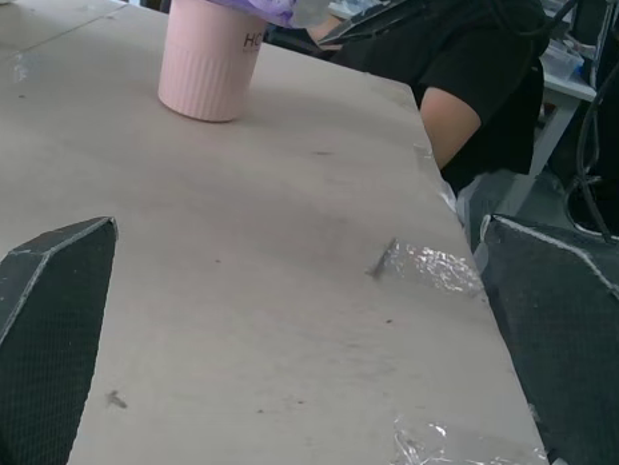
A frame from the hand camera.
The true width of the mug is 0.073m.
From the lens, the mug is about 0.405m away.
